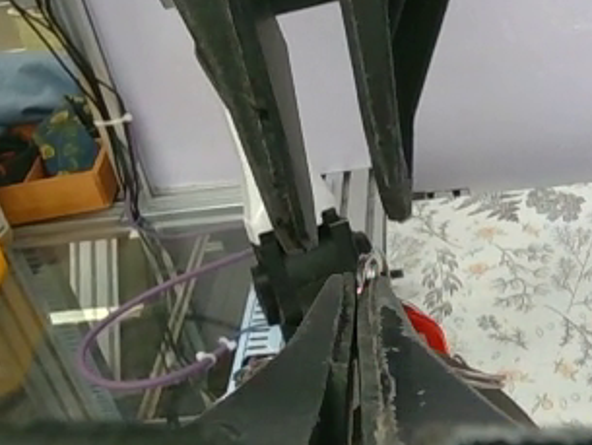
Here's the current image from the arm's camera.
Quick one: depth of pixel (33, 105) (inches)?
Its depth is about 41 inches.
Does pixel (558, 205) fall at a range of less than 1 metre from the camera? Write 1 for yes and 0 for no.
1
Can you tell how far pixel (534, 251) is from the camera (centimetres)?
The camera is 71 centimetres from pixel (534, 251).
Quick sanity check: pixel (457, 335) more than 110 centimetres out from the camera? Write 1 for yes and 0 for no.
0
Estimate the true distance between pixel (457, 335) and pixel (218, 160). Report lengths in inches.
About 15 inches.
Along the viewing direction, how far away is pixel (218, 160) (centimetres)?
91 centimetres or so.
